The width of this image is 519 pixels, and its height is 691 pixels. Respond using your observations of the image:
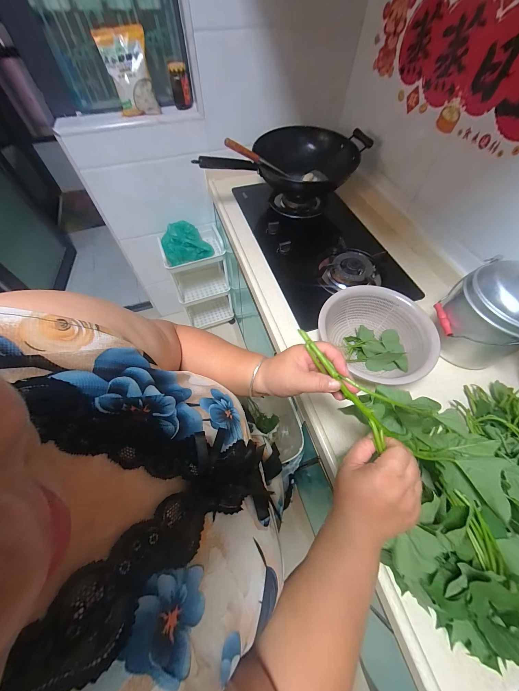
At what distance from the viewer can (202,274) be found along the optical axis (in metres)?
1.50

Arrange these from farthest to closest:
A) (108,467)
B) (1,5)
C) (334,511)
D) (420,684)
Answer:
(1,5) > (420,684) > (334,511) > (108,467)

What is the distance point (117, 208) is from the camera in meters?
1.14

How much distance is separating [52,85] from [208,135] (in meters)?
0.55

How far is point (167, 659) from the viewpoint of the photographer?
142 millimetres

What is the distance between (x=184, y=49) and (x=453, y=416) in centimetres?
139.4

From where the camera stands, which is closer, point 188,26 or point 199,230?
point 188,26

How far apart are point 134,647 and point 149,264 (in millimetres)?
1540

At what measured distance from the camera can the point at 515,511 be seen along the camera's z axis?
0.38 metres

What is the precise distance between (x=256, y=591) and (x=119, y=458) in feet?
0.57

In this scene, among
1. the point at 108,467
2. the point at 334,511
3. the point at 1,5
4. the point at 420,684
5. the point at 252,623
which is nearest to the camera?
the point at 108,467

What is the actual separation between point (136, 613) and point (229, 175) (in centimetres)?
134.4

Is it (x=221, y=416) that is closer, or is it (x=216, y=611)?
(x=216, y=611)

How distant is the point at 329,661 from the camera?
0.703ft

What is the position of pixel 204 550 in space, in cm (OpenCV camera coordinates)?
(-4.4, 16.5, 19.8)

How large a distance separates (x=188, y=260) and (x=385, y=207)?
35.58 inches

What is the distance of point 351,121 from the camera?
1.17 metres

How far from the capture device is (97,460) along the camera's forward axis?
17.7cm

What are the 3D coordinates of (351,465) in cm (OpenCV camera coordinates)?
(10.5, 13.7, 28.0)

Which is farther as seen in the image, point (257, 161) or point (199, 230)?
point (199, 230)

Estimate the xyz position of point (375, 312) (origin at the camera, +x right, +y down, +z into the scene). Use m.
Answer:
(0.317, -0.089, 0.670)

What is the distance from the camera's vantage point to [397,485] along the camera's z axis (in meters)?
0.25

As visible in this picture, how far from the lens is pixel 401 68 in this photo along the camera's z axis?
0.79 meters
